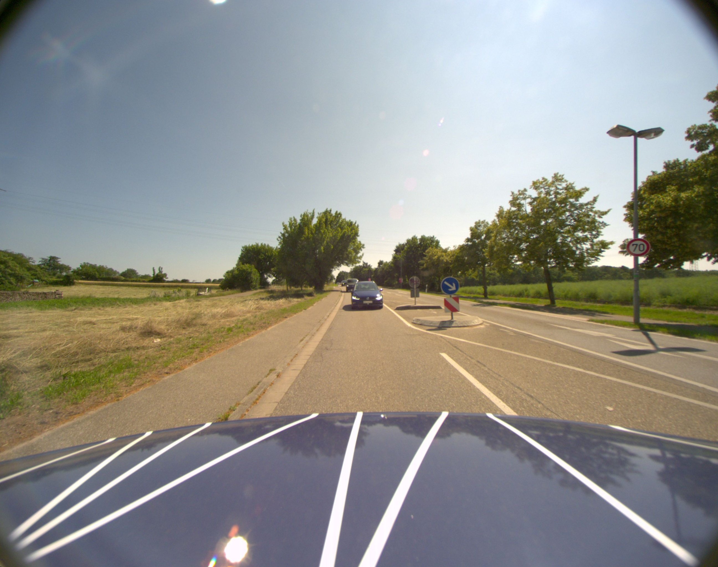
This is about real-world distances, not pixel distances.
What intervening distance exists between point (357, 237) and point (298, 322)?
29015 millimetres

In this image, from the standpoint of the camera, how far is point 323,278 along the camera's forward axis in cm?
4297

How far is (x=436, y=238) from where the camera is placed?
159 feet

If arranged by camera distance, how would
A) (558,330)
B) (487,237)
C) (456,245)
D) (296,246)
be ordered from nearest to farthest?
(558,330) → (487,237) → (456,245) → (296,246)

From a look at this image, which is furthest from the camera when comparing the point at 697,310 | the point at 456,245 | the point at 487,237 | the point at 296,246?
the point at 296,246

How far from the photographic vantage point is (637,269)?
36.3 ft

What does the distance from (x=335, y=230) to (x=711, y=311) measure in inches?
1499

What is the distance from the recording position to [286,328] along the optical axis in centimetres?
888

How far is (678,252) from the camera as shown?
26.5 ft

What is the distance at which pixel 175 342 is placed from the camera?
6.75m

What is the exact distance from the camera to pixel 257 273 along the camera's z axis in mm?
58373

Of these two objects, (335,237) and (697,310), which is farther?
(335,237)

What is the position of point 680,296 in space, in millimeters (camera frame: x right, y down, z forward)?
(20027, 633, 15762)

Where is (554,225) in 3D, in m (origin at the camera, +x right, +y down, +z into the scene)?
(14.44, -4.53, 18.74)

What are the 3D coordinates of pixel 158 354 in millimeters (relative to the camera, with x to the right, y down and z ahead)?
(-4436, 1491, 5543)

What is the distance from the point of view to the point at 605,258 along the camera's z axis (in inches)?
616

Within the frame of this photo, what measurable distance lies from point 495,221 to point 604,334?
1152 cm

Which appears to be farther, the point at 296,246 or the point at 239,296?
the point at 239,296

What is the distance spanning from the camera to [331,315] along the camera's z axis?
1249cm

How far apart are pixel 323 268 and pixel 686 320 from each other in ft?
111

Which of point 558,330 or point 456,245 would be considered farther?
point 456,245

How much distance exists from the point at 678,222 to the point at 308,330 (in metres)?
12.5

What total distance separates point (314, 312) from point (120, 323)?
8.47 metres
